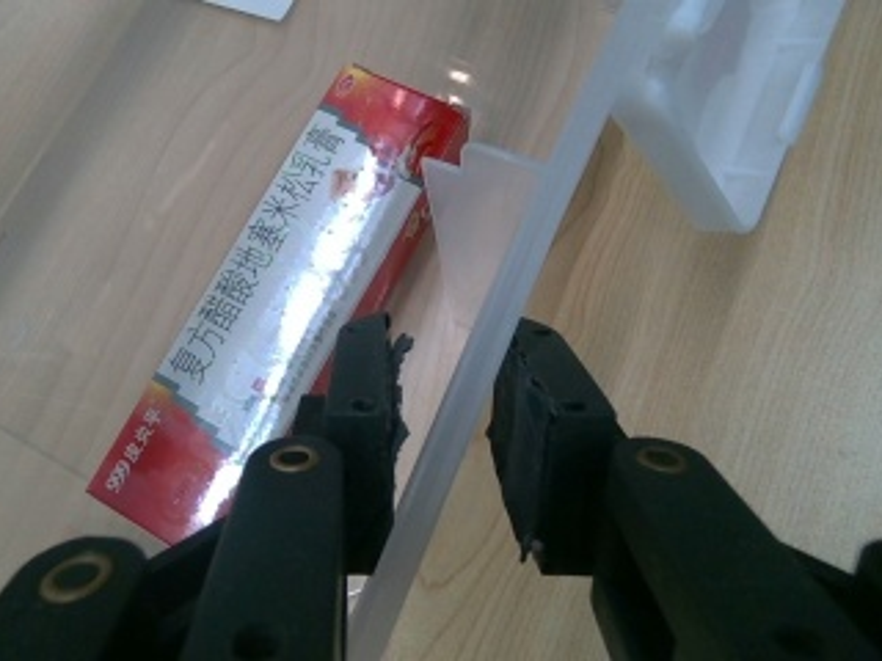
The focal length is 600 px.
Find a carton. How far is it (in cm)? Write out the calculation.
Pixel: (310, 260)
Edge pixels: (150, 532), (420, 90)
Size in pixels = sqrt((420 - 150)^2 + (532 - 90)^2) = 518 px
True size: about 14.1 cm
Distance from the camera = focal length * true size / size in pixels = 600 * 14.1 / 518 = 16.3 cm
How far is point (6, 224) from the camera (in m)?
0.213
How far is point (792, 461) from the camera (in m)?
0.162
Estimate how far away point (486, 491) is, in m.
0.170
